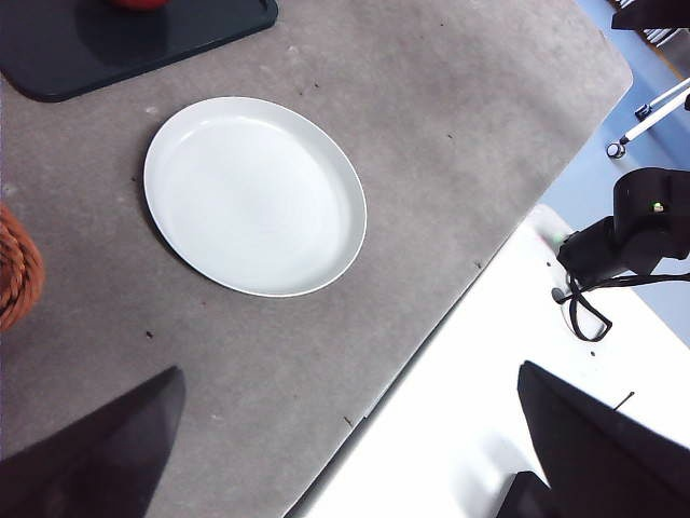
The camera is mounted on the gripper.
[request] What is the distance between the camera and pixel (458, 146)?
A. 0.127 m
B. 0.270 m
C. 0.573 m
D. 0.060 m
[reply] C
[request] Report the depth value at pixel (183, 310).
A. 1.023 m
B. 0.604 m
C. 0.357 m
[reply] C
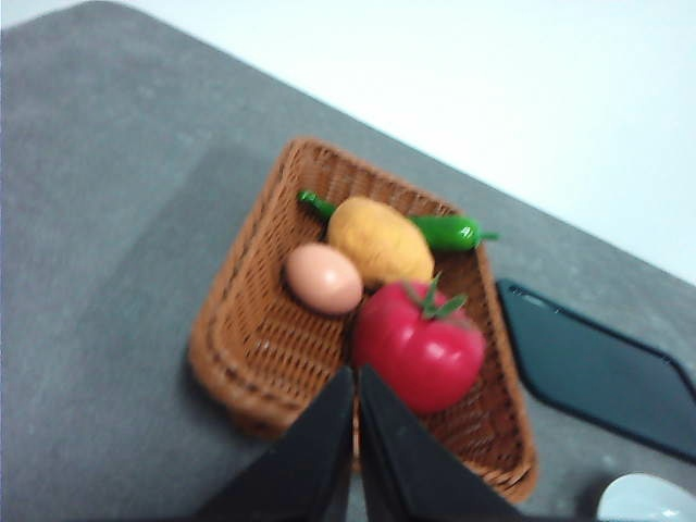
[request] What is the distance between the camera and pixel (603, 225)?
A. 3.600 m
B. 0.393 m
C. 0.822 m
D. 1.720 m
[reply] C
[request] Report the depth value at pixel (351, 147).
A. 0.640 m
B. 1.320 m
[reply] A
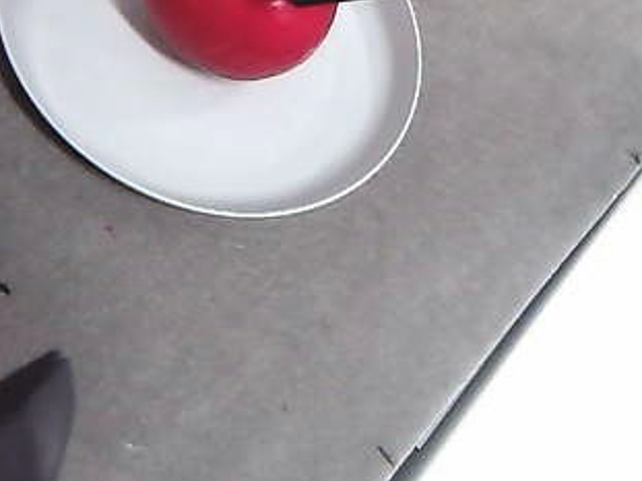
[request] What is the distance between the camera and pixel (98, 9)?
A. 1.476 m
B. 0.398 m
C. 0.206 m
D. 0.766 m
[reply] B
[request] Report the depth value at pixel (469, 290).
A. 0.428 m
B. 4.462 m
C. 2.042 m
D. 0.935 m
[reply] A
